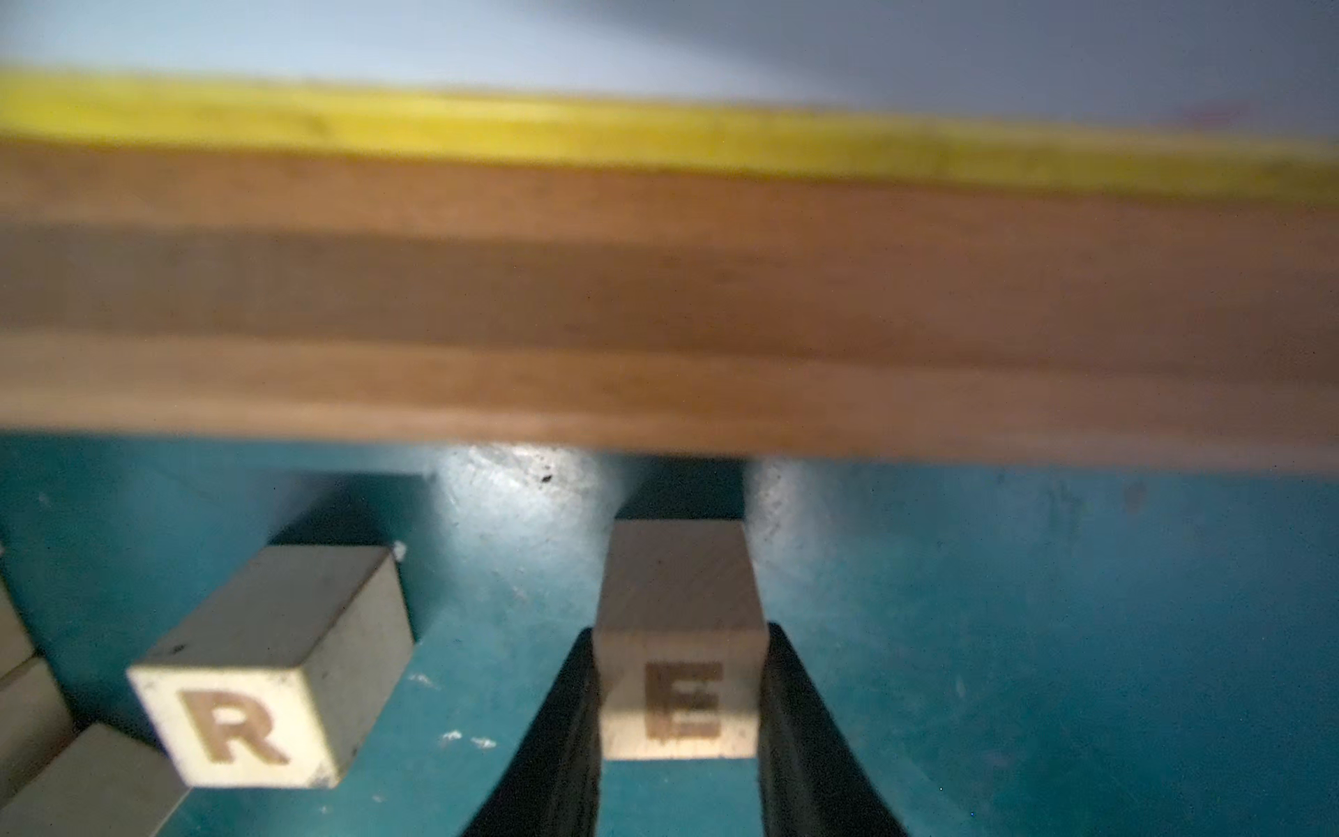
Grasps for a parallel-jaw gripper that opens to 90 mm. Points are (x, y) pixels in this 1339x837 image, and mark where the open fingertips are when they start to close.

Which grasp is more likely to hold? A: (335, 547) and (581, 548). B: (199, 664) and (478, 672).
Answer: B

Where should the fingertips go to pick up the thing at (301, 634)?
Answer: [[188, 571], [453, 627]]

